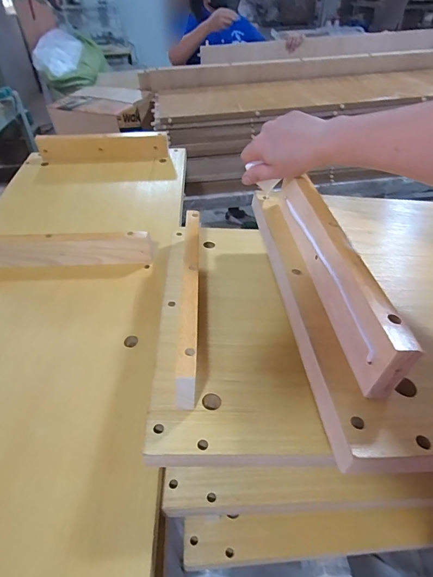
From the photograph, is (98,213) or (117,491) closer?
(117,491)

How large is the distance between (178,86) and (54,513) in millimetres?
1350

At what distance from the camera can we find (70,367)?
1.548 ft

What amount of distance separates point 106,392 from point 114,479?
0.345 ft

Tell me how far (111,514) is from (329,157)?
1.445 feet

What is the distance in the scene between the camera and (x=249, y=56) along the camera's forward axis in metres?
1.489

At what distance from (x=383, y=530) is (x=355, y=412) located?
0.296 m

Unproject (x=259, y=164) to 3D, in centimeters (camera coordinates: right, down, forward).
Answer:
(5.4, -15.8, 44.5)

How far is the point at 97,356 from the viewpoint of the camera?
484 mm

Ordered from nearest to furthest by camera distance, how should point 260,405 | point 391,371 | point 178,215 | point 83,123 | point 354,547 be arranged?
point 391,371 < point 260,405 < point 354,547 < point 178,215 < point 83,123

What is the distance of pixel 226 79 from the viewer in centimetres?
130.7

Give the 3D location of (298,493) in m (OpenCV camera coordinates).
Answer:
(0.091, 0.229, 0.390)

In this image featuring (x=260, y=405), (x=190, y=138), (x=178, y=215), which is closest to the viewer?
(x=260, y=405)

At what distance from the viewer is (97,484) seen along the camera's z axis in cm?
37.9

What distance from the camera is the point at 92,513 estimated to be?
0.360m

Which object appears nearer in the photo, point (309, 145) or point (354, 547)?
point (309, 145)

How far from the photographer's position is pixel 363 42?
152.6cm

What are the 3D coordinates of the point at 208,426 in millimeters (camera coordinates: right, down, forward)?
(-8, 135, 340)

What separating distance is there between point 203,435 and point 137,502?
112 mm

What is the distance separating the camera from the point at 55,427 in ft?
1.375

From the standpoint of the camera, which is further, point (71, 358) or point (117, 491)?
point (71, 358)

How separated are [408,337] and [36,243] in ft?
1.806

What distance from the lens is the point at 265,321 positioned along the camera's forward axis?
1.485 feet
